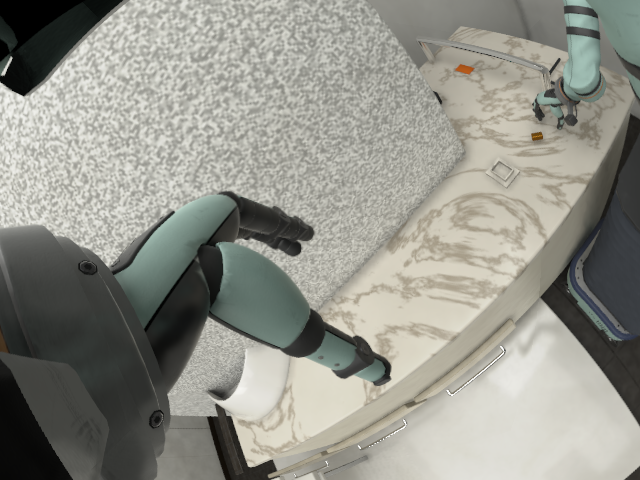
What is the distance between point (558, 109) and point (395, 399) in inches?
36.98

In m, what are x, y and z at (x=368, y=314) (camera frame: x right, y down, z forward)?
(0.125, 0.191, 0.701)

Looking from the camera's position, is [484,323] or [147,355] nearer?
[147,355]

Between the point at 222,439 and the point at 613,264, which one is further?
the point at 222,439

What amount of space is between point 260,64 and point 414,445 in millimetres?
1664

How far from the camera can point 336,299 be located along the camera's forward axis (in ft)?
2.584

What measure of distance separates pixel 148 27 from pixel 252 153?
0.264 metres

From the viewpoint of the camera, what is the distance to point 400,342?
614 millimetres

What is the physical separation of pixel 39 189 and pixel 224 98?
0.350 m

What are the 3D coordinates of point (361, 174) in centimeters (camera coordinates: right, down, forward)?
(8.5, -13.4, 56.2)

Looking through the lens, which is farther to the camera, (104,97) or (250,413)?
(250,413)

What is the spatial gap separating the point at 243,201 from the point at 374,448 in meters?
1.705

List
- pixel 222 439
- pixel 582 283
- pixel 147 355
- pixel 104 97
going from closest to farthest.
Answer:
1. pixel 147 355
2. pixel 104 97
3. pixel 582 283
4. pixel 222 439

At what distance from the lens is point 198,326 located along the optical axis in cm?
6.3

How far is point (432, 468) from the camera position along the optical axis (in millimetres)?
1030

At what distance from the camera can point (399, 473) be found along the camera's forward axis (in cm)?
112.2

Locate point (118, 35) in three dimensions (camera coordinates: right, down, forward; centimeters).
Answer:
(-26.8, -27.2, 23.6)

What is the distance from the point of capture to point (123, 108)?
30.3cm

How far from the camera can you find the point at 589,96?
292 millimetres

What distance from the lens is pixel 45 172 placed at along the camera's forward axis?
28.6cm

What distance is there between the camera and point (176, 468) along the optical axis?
5.498ft

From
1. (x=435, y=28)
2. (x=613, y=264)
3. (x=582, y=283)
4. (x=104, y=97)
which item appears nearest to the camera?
(x=104, y=97)

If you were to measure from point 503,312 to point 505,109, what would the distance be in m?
0.588
